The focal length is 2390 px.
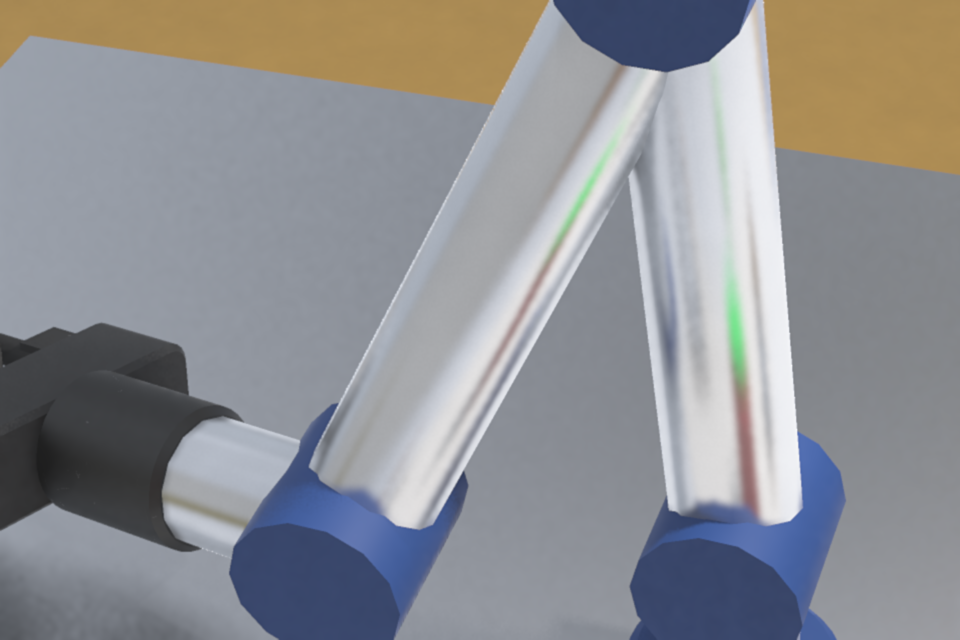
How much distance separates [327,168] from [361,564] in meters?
0.480

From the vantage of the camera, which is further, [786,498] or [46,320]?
[46,320]

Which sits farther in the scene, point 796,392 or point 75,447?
point 796,392

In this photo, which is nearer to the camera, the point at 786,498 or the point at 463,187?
the point at 463,187

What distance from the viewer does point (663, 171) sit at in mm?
772

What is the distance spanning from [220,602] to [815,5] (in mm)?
2215

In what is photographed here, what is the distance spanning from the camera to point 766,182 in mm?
782

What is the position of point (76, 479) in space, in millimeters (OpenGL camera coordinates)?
(-152, -60, -901)

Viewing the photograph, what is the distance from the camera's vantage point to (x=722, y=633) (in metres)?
0.873

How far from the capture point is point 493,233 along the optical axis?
0.774 m

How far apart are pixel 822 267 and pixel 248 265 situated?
28.6 centimetres

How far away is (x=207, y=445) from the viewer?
87.6 centimetres

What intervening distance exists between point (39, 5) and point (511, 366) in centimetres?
246.6

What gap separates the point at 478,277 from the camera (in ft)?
2.563

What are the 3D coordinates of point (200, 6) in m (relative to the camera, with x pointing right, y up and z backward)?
(-0.368, 0.413, -3.143)

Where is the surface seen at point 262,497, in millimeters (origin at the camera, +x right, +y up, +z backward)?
(-78, -63, -853)

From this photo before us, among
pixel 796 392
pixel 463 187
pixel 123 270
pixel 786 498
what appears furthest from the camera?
pixel 123 270

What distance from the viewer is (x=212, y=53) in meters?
3.048

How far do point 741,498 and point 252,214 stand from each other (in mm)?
456

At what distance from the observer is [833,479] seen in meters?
0.895

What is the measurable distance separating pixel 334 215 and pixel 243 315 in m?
0.092

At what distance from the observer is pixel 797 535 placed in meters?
0.864

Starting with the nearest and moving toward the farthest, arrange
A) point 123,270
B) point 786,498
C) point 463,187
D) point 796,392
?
point 463,187, point 786,498, point 796,392, point 123,270
